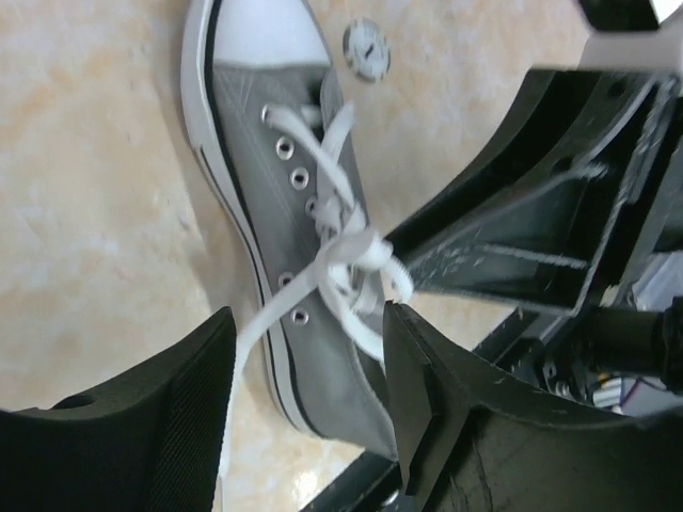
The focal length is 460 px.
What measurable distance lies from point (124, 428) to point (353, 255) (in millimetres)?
140

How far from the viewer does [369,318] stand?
0.690 ft

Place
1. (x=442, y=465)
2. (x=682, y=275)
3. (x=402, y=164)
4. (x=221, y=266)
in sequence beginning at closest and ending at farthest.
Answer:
(x=442, y=465)
(x=221, y=266)
(x=402, y=164)
(x=682, y=275)

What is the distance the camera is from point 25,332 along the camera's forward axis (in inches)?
7.30

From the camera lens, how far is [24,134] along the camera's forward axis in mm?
187

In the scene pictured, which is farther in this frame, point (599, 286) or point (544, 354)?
point (544, 354)

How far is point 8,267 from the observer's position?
0.598 ft

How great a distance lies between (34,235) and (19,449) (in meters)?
0.184

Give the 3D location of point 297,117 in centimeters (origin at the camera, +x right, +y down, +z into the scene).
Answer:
(-2.1, -6.5, 21.5)

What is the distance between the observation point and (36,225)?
0.621 feet

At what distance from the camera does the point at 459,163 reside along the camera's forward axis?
368 millimetres

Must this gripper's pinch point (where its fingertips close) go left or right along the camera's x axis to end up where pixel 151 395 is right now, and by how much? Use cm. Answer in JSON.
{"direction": "left", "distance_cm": 2.2}

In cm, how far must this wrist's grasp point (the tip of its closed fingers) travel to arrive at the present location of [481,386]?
7.3

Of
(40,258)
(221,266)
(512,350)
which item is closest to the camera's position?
(40,258)

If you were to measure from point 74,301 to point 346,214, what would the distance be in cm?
12.8

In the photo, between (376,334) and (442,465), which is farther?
(376,334)

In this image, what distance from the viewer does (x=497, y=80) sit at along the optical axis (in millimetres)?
403

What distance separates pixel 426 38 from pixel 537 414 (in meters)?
0.338

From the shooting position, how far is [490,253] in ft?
0.665

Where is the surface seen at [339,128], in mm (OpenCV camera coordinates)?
(-1, -61, 220)

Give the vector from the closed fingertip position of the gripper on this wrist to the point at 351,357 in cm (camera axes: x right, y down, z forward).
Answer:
(1.3, 3.0, 7.7)

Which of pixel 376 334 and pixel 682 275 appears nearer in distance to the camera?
pixel 376 334

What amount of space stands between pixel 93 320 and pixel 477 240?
0.173 metres

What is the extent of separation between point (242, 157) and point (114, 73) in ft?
0.242

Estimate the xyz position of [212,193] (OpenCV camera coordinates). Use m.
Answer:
(-0.068, -0.033, 0.240)

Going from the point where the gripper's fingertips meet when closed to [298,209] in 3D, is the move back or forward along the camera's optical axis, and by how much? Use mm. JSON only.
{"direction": "forward", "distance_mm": 73}

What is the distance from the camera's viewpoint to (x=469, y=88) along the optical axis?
0.379 m
